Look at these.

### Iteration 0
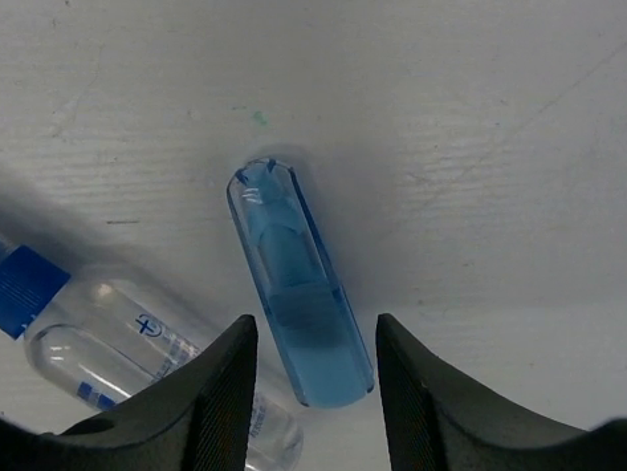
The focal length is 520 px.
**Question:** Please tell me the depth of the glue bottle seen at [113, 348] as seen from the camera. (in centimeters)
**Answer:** 14.8 cm.

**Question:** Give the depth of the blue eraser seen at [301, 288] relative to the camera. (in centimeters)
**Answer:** 15.0 cm.

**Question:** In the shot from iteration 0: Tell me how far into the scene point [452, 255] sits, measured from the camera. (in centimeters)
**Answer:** 16.2 cm.


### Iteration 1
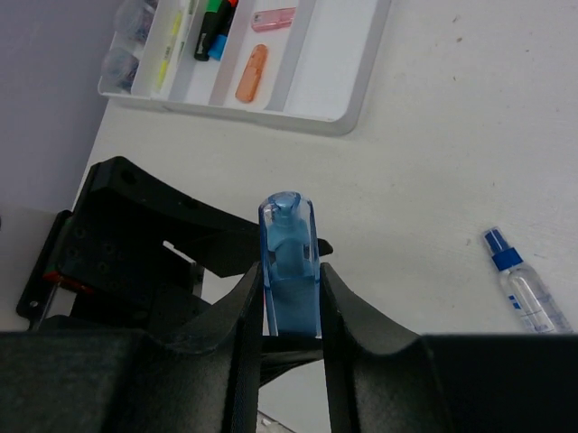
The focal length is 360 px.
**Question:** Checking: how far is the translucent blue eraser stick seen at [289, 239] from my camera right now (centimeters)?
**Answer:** 13.2 cm.

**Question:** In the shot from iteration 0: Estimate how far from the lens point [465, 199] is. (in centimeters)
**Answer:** 15.4 cm.

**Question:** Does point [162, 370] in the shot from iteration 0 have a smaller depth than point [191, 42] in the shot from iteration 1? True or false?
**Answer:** True.

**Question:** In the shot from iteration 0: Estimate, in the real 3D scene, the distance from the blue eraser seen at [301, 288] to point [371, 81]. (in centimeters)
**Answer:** 6.0 cm.

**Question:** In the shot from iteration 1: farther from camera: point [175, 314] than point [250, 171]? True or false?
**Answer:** False.

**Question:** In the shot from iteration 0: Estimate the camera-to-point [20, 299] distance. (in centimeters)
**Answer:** 14.1 cm.

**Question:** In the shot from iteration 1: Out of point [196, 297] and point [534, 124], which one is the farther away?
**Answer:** Point [534, 124].

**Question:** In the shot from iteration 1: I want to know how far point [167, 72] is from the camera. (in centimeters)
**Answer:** 58.2 cm.

